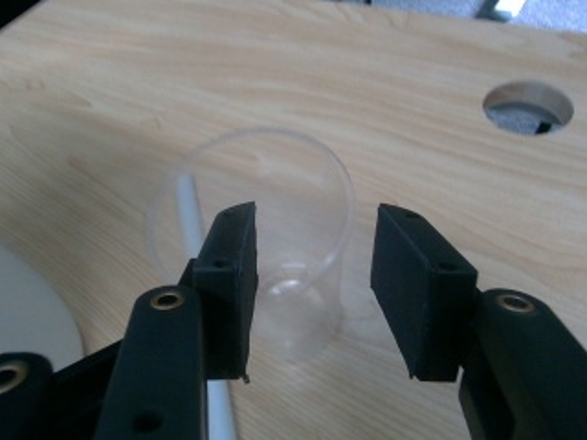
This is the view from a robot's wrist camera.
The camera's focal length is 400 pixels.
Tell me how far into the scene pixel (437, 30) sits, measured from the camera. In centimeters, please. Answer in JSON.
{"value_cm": 31.4}
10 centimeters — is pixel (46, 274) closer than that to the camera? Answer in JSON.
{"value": false}
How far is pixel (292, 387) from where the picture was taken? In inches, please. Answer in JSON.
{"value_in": 7.3}
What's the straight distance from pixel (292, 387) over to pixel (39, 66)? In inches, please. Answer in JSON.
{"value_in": 15.9}
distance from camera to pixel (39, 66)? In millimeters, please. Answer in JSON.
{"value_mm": 390}
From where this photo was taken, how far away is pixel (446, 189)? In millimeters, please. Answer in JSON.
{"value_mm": 231}
